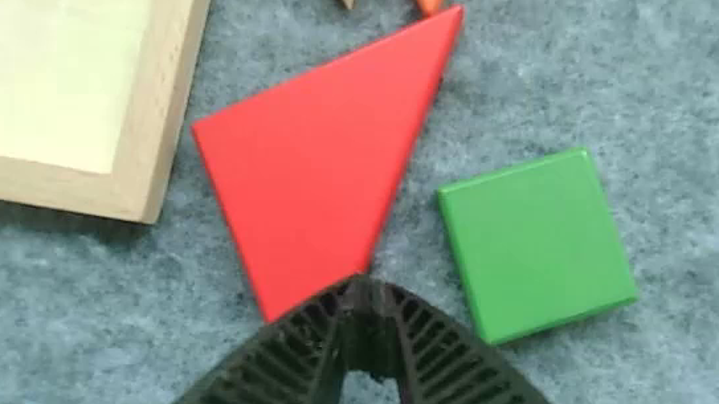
> Width across the green square, please.
About 0.034 metres
> How far is the green square from where the picture was taken?
About 0.127 metres
